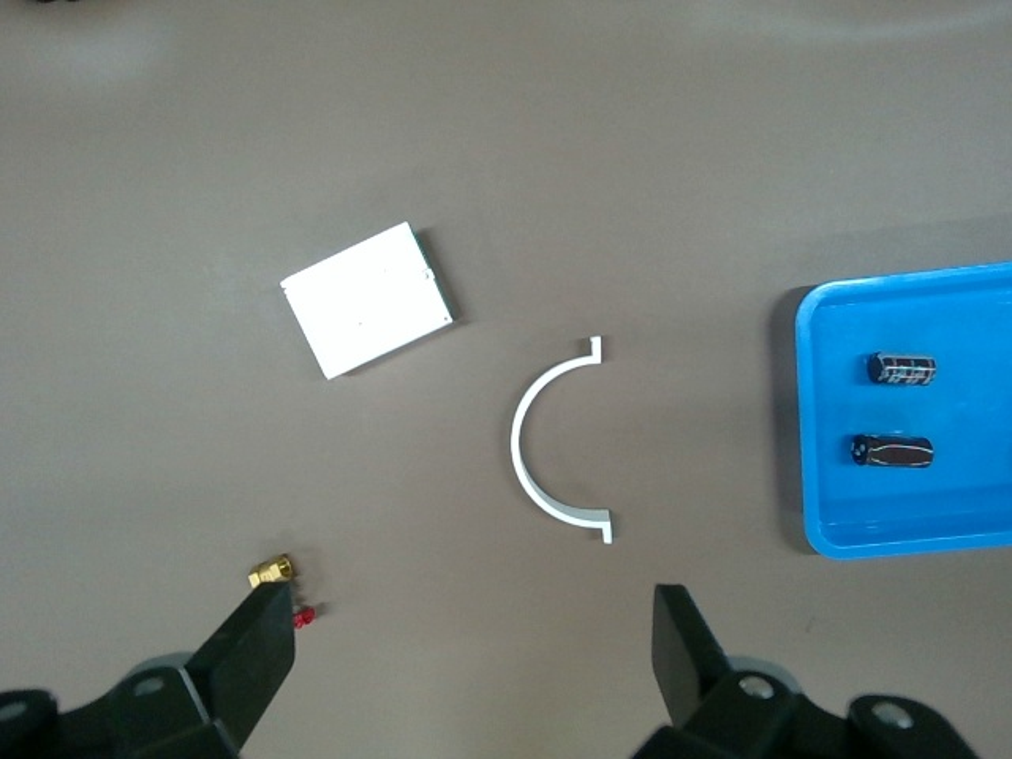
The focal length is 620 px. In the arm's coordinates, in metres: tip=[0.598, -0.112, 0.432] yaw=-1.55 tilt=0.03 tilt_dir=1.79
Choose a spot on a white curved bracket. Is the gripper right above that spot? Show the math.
White curved bracket: pixel (585, 517)
Going straight down, the gripper lands at: (514, 410)
Error right in the image ~ 0.067 m
Error up in the image ~ -0.106 m
Image right, in the arm's axes = (cos(yaw), sin(yaw)) = (cos(-1.55), sin(-1.55)) = (0.021, -1.000)
Image up, in the arm's axes = (-sin(yaw), cos(yaw)) = (1.000, 0.021)
Move = error right * image right + error up * image up = 0.067 * (0.021, -1.000) + (-0.106) * (1.000, 0.021) = (-0.105, -0.069) m
Target = tip + move = (0.598, -0.112) + (-0.105, -0.069) = (0.493, -0.181) m
Length of the move = sqrt((-0.105)**2 + (-0.069)**2) = 0.126 m
Lined up (within 0.02 m)? 0.126 >= 0.02, so no
